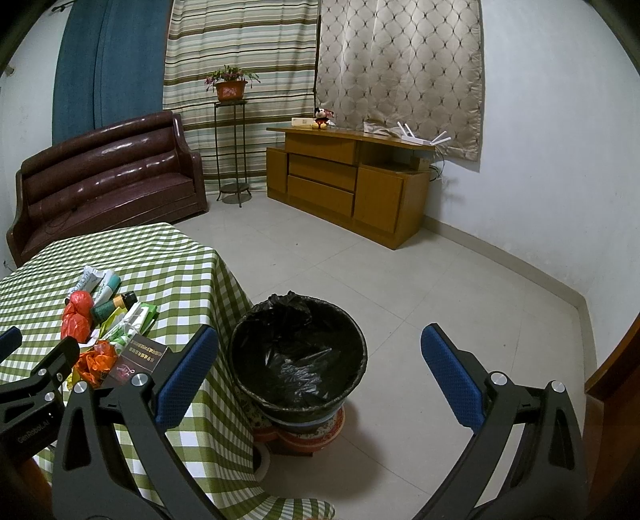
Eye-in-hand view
the black bag located at column 298, row 352 camera distance: 0.44 m.
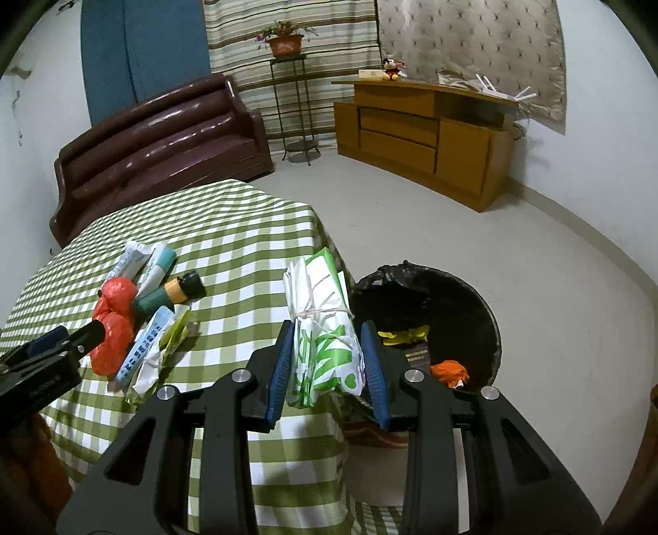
the surface at column 274, row 106 camera distance: 1.83 m.
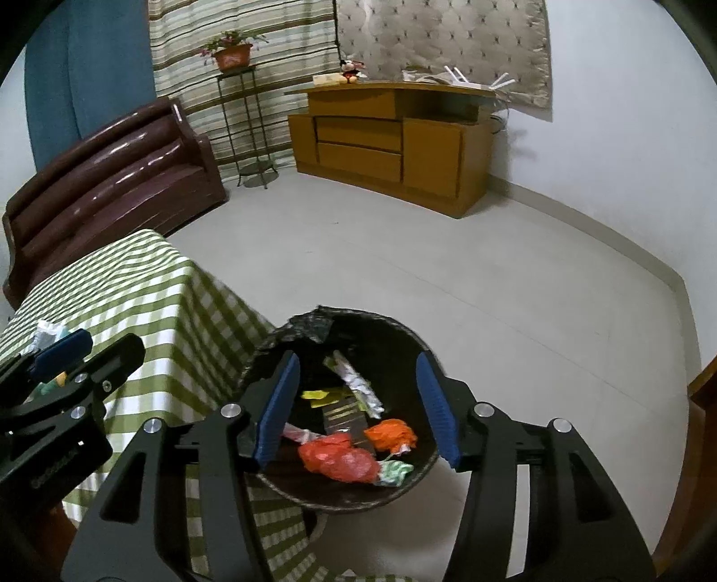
the surface at column 185, row 165 camera distance: 1.56 m.
